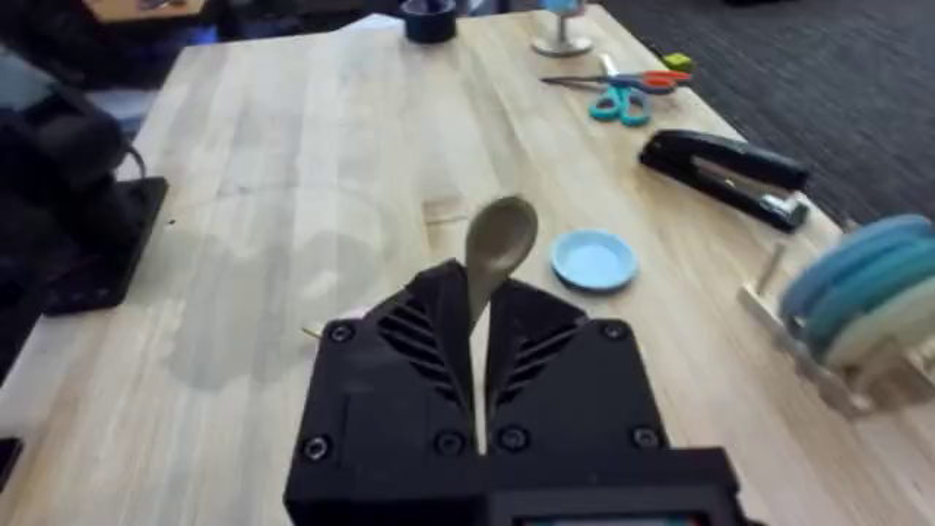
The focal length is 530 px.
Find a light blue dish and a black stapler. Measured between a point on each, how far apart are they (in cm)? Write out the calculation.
Light blue dish: at (593, 262), depth ≈ 50.3 cm
Black stapler: at (728, 177), depth ≈ 56.0 cm
Offset in the image plane ≈ 17.7 cm
Depth offset = 56.0 - 50.3 = 5.7 cm
Total distance = sqrt(offset in the image plane^2 + depth offset^2) = sqrt(17.7^2 + 5.7^2) = 18.6 cm
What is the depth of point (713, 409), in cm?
39.0
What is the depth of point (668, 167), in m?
0.601
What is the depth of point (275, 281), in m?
0.506
